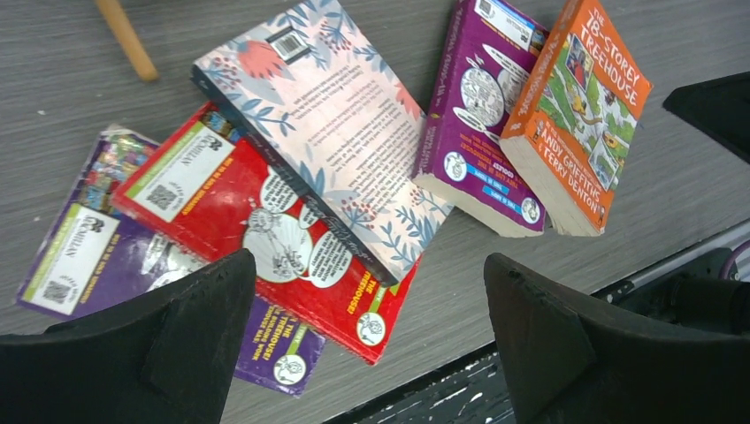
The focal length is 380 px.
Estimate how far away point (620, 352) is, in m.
0.066
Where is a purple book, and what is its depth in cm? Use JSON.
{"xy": [464, 171], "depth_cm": 29.5}
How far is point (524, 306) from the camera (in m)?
0.109
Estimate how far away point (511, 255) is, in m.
0.373
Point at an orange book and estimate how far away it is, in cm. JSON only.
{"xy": [566, 137], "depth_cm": 31.6}
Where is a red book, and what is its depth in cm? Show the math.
Position in the image: (207, 193)
Edge pixels: (157, 152), (402, 303)
Size in pixels = sqrt((402 - 157)^2 + (303 - 152)^2) = 288 px
True size ≈ 19.4 cm
Depth = focal length * true size / size in pixels = 380 * 19.4 / 288 = 25.6 cm
